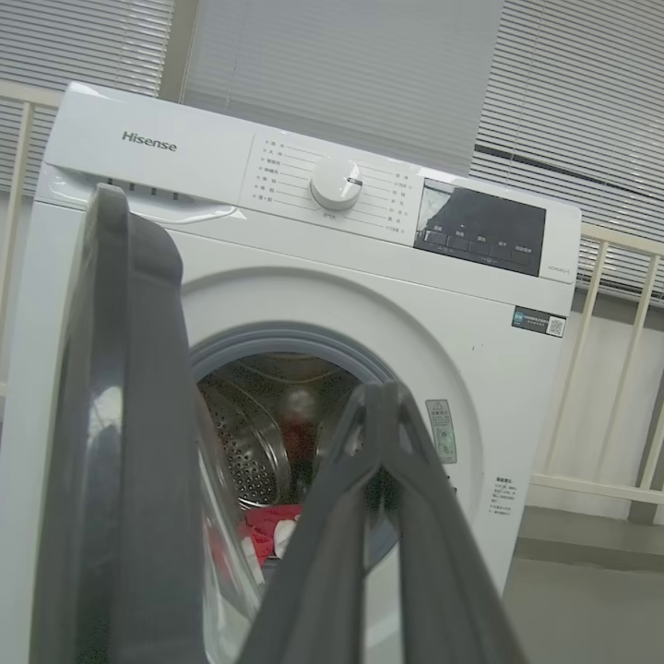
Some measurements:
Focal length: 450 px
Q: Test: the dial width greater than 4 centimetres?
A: Yes
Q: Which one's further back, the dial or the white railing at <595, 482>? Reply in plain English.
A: Of the dial and the white railing at <595, 482>, the camera is farther from the white railing.
